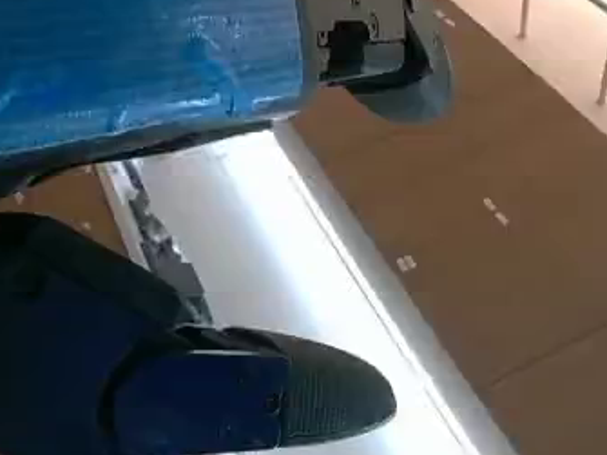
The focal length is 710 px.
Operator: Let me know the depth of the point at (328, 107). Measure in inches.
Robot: 114.2 in
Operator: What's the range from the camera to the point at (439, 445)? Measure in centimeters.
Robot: 201.5 cm
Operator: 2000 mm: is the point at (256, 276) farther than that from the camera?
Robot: yes
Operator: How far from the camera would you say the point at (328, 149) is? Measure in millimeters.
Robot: 2752 mm
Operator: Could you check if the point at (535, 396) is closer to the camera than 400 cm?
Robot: yes
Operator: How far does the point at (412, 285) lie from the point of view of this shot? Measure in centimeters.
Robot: 227.6 cm
